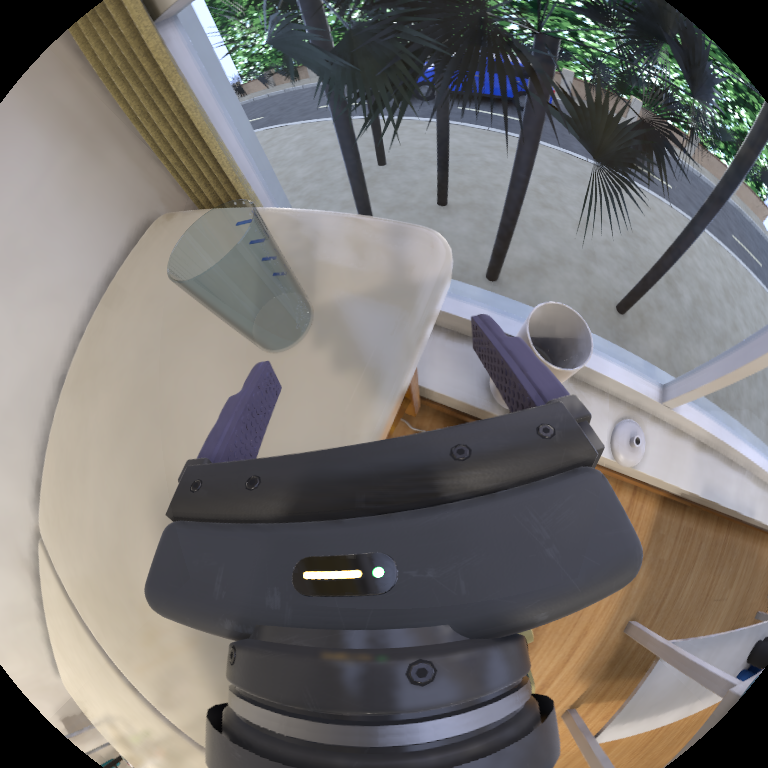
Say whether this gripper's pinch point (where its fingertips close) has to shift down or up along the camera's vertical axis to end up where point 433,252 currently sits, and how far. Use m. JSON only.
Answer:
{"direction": "up", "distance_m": 0.123}

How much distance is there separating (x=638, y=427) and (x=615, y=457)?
0.121 metres

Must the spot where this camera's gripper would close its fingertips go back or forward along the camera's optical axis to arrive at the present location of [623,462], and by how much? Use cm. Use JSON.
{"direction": "forward", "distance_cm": 42.8}

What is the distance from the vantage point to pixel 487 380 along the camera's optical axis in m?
0.725

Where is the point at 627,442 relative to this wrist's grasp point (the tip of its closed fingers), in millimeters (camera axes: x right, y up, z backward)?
(685, -179, -432)

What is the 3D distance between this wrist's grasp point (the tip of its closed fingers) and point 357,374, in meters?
0.100

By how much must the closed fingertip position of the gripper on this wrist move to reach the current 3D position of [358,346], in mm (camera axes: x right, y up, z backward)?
(-16, 17, -106)

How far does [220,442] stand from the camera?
0.099 meters

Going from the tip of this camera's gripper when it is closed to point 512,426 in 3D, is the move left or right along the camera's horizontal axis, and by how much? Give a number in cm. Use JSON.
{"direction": "right", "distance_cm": 3.7}

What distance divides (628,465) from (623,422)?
0.125 meters

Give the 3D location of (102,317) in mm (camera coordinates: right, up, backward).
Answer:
(-571, 135, -369)

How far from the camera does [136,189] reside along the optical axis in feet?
1.234

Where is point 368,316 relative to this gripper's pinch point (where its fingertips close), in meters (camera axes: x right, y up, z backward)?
(-0.007, 0.047, -0.114)

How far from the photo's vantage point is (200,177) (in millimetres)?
421

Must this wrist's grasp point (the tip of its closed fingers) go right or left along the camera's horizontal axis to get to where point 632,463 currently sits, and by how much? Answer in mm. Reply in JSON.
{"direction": "right", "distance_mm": 707}

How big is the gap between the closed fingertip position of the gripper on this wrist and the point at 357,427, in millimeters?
101

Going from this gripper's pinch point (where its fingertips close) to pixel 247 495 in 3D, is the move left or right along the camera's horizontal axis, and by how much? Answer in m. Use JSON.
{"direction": "left", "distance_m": 0.026}

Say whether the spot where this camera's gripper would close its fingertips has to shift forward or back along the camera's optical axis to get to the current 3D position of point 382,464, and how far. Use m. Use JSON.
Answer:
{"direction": "back", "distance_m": 0.090}

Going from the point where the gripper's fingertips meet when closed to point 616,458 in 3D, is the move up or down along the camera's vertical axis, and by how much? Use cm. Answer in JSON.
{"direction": "down", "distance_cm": 22.3}

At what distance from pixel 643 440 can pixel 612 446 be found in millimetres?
118
